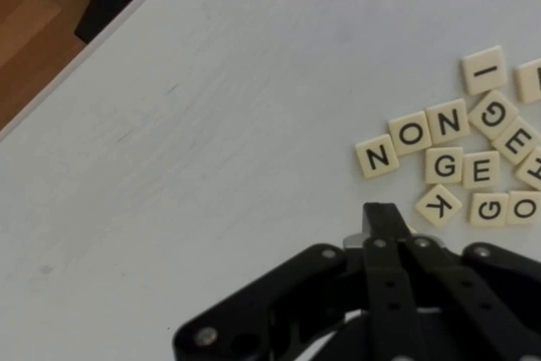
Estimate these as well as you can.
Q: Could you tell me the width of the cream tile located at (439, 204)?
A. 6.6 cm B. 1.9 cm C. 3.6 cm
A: B.
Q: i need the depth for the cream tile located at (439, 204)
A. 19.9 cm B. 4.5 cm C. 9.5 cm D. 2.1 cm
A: A.
